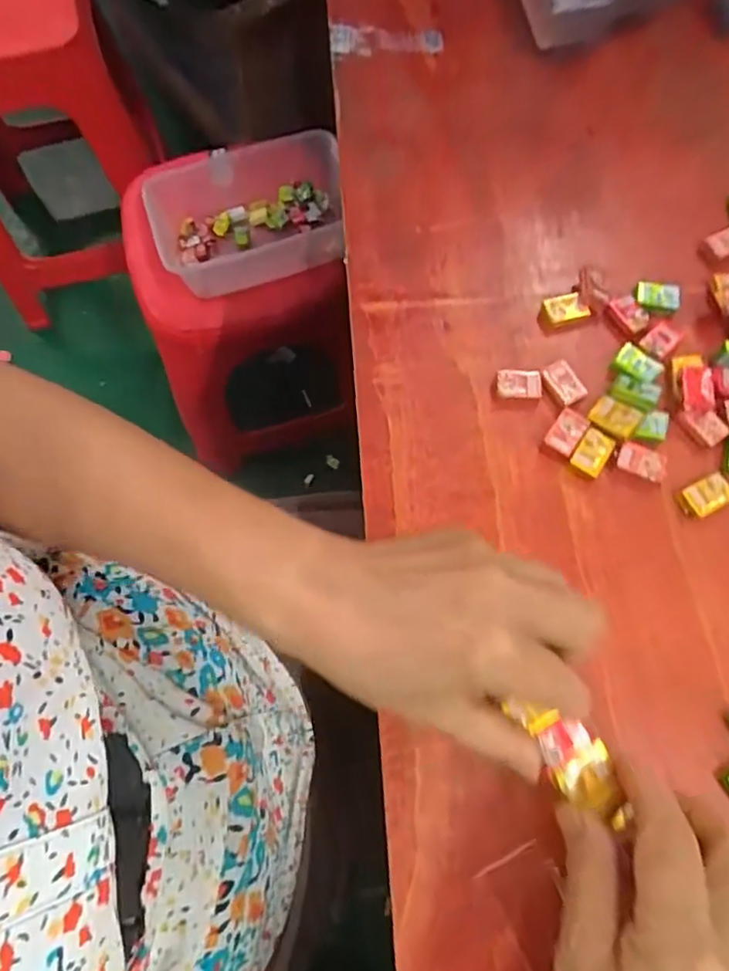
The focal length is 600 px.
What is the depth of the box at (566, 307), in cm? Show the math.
Opposite edges: (544, 318), (588, 306)
Physical size ≈ 2.8 cm
Apparent size = √((588 − 544)² + (318 − 306)²) = 46 px
Depth = focal length × physical size / apparent size = 600 × 2.8 / 46 = 36.5 cm
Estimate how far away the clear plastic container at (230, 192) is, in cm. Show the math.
Opposite edges: (153, 241), (340, 191)
Physical size ≈ 23.8 cm
Apparent size = √((340 − 153)² + (241 − 191)²) = 194 px
Depth = focal length × physical size / apparent size = 600 × 23.8 / 194 = 73.6 cm
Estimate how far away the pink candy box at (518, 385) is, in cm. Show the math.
Opposite edges: (494, 384), (542, 385)
Physical size ≈ 2.8 cm
Apparent size = √((542 − 494)² + (385 − 384)²) = 48 px
Depth = focal length × physical size / apparent size = 600 × 2.8 / 48 = 35.0 cm
